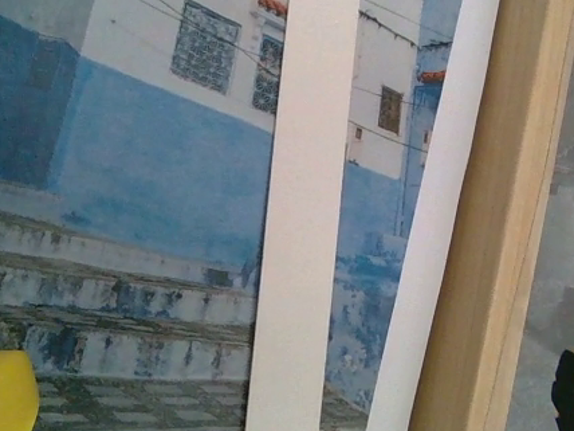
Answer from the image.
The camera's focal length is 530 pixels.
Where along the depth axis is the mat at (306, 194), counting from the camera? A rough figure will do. approximately 156 mm
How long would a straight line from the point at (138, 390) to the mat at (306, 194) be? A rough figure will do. approximately 69 mm
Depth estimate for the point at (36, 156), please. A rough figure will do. approximately 119 mm
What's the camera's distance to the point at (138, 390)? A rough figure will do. approximately 135 mm
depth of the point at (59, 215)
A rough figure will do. approximately 122 mm
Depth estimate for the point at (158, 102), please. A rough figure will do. approximately 132 mm
